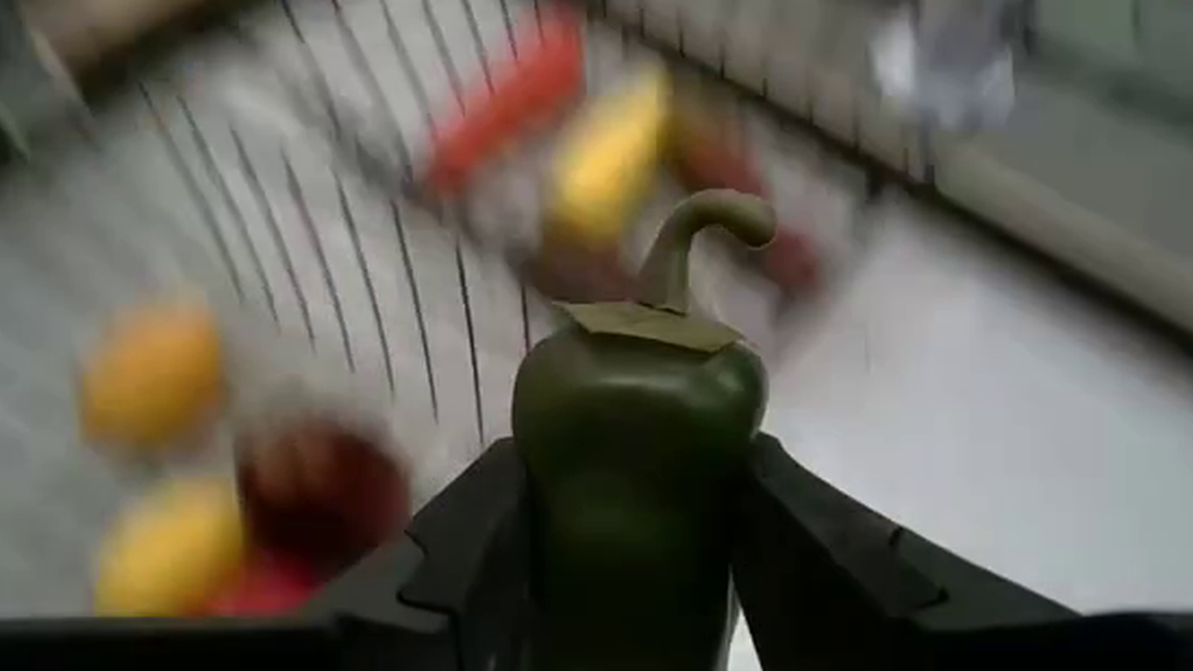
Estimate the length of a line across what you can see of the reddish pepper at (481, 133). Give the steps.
True span ≈ 13.5 cm
Endpoints: (427, 188), (581, 34)
Span in pixels = √((581 - 427)² + (188 - 34)²) = 218 px
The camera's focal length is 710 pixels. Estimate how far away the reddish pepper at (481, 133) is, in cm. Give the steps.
Depth = focal length · true span / span in pixels = 710 · 13.5 / 218 = 44.0 cm
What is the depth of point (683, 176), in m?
0.407
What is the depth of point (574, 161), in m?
0.385
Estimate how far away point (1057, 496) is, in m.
0.304
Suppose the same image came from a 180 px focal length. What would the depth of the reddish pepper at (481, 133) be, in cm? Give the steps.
Depth = focal length · true span / span in pixels = 180 · 13.5 / 218 = 11.1 cm
